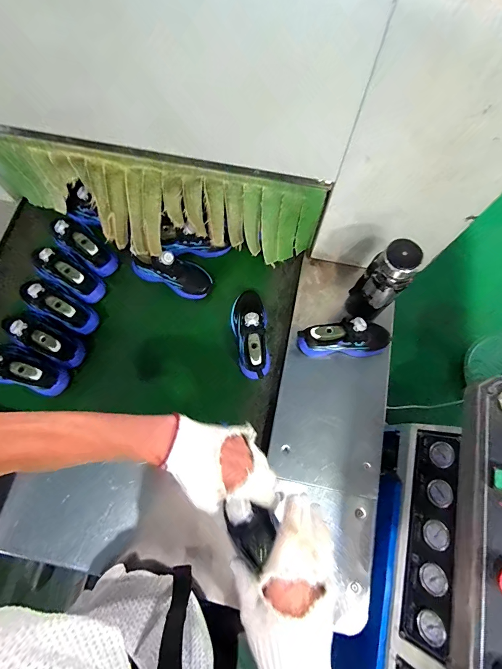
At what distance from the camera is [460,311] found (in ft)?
4.732

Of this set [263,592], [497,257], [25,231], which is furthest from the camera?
[497,257]

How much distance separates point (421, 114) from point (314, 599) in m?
0.610

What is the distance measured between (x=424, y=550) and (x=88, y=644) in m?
0.655

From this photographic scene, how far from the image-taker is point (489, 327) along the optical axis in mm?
1453

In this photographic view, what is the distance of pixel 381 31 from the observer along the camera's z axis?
15.07 inches

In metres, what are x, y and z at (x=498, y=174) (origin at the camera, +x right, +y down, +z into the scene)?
(0.384, -0.249, 0.515)

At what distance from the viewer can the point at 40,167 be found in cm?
74.9

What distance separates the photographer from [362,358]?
763 millimetres

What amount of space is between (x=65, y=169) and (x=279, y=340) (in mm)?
615

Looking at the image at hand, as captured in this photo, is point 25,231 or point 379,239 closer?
point 379,239

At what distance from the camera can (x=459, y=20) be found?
35.3 cm

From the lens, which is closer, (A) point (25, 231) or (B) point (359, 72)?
(B) point (359, 72)

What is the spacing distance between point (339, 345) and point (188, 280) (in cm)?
38.3

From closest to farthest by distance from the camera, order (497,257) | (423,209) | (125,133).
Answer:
(423,209) < (125,133) < (497,257)

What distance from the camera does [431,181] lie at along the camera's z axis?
55.5cm

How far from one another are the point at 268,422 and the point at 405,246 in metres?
0.447

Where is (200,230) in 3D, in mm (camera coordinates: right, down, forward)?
(-110, -228, 728)

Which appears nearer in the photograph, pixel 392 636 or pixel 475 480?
pixel 475 480

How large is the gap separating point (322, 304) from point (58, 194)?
0.702 m

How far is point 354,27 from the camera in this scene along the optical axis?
0.389 metres

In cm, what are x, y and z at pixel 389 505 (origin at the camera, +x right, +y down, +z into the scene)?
(32.8, 40.7, 78.8)

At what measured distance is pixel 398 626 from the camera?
673 millimetres
